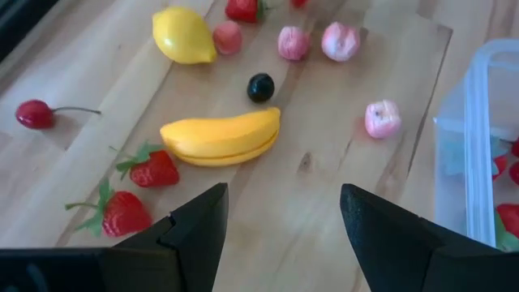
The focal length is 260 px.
Q1. From this view, does the dark berry appear narrower than 4 centimeters?
A1. Yes

Q2. The lemon stays put; if you carried the cherry there, would you move it right or left across the image?
A2. right

Q3. To get the cherry over to the banana, would it have to go right or left in the image?
A3. right

Q4. Tell me if the banana is up or down from the lemon in this photo.
A4. down

